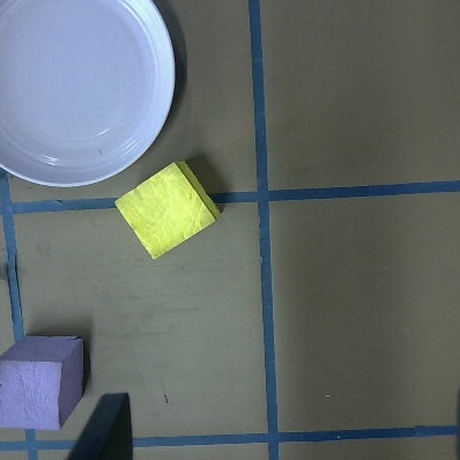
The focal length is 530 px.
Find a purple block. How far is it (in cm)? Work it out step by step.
Position in the image: (42, 380)
Edges: (38, 430), (41, 336)
Size in pixels = √((41 - 38)² + (430 - 336)²) = 94 px
Real size ≈ 8.3 cm
Depth = focal length · real size / size in pixels = 530 · 8.3 / 94 = 46.8 cm
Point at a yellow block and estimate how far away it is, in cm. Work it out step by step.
Position in the image: (167, 210)
Edges: (134, 232), (203, 186)
Size in pixels = √((203 - 134)² + (232 - 186)²) = 83 px
Real size ≈ 6.9 cm
Depth = focal length · real size / size in pixels = 530 · 6.9 / 83 = 44.1 cm
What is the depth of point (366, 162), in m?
0.488
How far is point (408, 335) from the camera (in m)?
0.508
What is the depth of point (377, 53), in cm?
47.5
